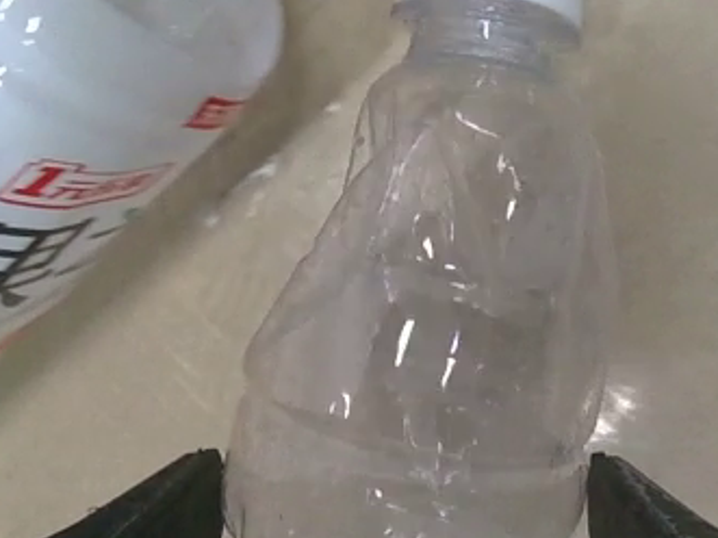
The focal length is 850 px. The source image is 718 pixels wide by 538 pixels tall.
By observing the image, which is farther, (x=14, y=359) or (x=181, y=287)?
(x=14, y=359)

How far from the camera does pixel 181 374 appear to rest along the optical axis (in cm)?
21.0

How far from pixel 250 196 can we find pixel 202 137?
0.050 metres

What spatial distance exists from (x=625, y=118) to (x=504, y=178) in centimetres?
2.8

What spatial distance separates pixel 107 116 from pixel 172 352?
0.096 metres

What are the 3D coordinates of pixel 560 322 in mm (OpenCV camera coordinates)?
(40, 11, 166)

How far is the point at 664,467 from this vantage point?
0.175 meters

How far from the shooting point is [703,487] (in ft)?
0.570

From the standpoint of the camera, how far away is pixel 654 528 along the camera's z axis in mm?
101

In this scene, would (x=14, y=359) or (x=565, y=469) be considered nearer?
(x=565, y=469)

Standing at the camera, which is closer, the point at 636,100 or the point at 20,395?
the point at 636,100

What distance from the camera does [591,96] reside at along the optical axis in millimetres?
161

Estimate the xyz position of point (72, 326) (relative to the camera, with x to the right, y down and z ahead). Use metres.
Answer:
(-0.070, 0.015, 0.217)

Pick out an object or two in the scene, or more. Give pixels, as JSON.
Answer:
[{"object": "clear bottle", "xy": [415, 367]}]

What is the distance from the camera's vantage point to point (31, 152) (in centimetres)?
12.4

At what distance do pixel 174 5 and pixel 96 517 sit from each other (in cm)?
7.5

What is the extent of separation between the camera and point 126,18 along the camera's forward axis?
11.7cm

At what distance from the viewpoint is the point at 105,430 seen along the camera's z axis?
8.79 inches
